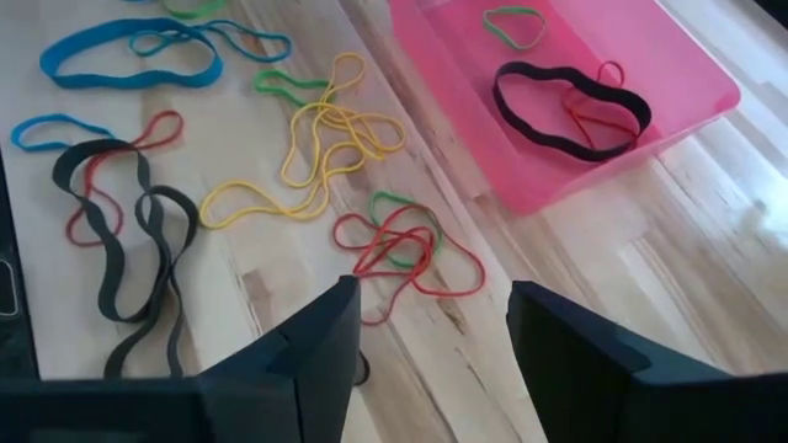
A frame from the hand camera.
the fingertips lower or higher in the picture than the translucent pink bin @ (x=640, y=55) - Lower.
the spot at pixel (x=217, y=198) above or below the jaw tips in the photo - Above.
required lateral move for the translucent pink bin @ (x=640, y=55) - Right.
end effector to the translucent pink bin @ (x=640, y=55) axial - 29.8 cm.
